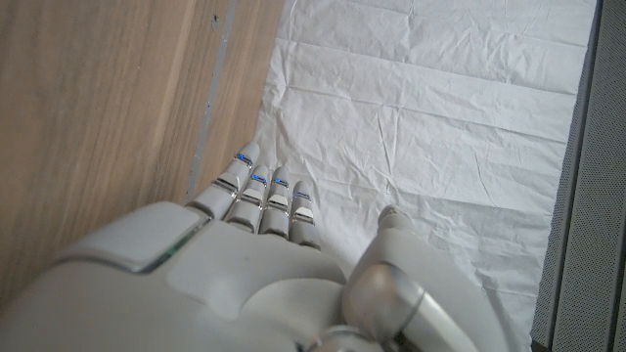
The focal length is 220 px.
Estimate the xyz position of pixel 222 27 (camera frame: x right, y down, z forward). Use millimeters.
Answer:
(-107, -176, 270)

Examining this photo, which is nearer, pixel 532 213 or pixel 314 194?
pixel 314 194

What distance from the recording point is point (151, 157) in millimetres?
194

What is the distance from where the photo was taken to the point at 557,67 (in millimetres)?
588

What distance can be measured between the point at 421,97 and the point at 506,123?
24.2 cm

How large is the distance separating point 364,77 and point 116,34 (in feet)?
1.724

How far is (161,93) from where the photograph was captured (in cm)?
18.9

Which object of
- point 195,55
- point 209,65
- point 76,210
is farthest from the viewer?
point 209,65

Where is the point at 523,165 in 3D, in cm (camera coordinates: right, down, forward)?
(57.8, -3.9, 58.3)

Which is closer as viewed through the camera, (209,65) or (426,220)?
(209,65)

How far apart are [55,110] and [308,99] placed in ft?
1.579

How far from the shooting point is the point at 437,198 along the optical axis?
1.836 feet

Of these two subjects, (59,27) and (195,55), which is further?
(195,55)

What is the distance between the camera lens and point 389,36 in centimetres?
56.7

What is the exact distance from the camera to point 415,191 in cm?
55.3

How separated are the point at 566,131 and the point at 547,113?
71mm

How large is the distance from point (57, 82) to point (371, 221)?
537mm

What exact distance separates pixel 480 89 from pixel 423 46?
188 millimetres

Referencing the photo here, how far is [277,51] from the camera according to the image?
1.800ft

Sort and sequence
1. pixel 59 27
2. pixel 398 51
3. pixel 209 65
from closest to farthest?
pixel 59 27 → pixel 209 65 → pixel 398 51

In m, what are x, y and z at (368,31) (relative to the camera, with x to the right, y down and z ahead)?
(0.155, -0.360, 0.564)

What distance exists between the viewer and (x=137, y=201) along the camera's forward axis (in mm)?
189

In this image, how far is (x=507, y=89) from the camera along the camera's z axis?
1.909ft
